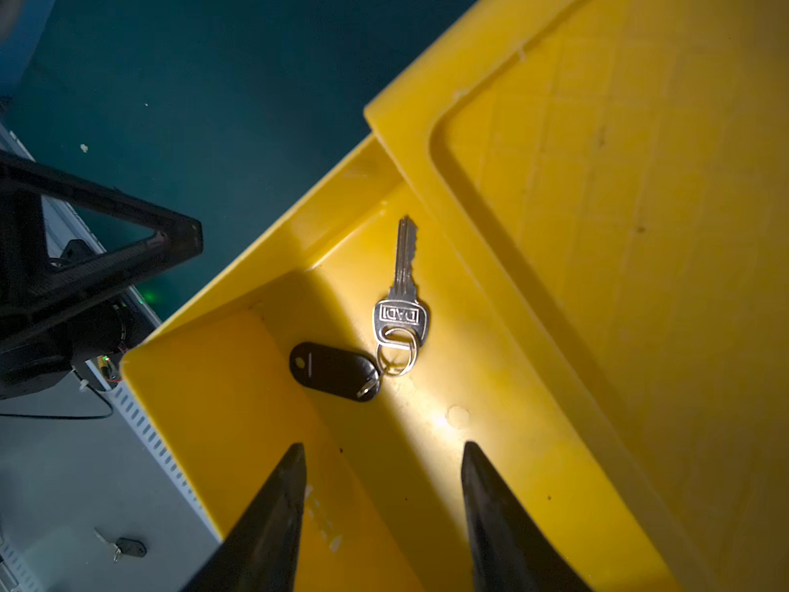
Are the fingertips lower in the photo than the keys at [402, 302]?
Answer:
yes
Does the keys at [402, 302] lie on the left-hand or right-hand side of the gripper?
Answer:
right
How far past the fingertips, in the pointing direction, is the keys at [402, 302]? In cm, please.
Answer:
6.3
